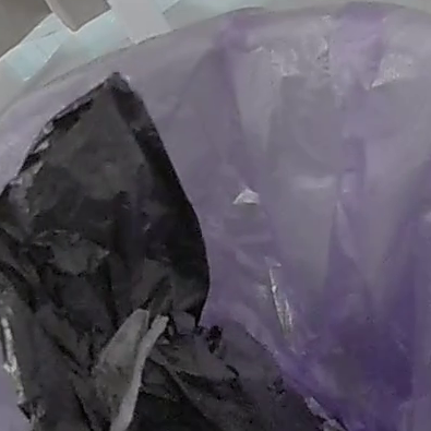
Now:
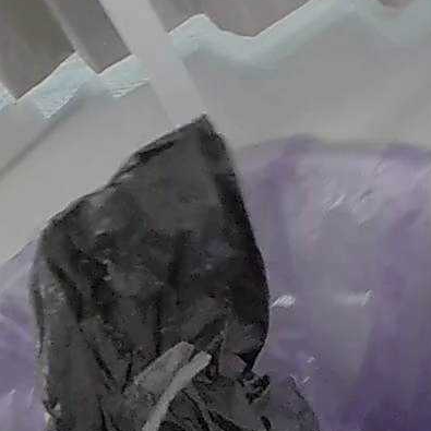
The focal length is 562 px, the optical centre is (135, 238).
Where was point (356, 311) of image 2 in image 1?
[317, 198]
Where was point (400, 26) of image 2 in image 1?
out of view
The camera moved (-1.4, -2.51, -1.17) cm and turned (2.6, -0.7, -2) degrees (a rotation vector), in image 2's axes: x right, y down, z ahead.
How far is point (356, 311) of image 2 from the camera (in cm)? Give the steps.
In image 1: (317, 198)
Lens distortion: too large to triangulate
Depth ≈ 16.0 cm
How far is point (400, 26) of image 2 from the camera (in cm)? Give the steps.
In image 1: out of view, so can't triangulate
Depth ≈ 59.5 cm
